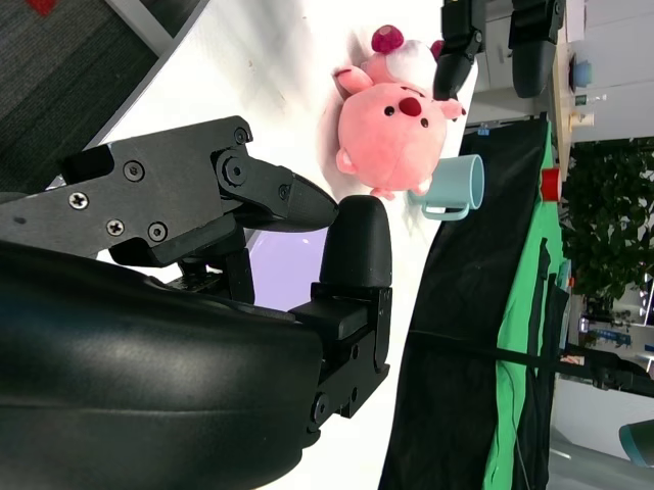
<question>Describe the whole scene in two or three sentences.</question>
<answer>A black robotic gripper reaches over a white tabletop, partly covering a pale purple item, with a pink plush toy and a light blue mug nearby. Another pair of black gripper fingers shows at the top of the view. Beyond the table are black and green cloths, a leafy plant and a room that appears turned on its side.</answer>
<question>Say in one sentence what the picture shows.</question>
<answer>The picture shows a black robotic gripper above a white table that holds a pink stuffed toy and a light blue mug.</answer>
<question>how about the doll at x=396, y=121, is it farther than 0.2 m from the camera</question>
<answer>Yes</answer>
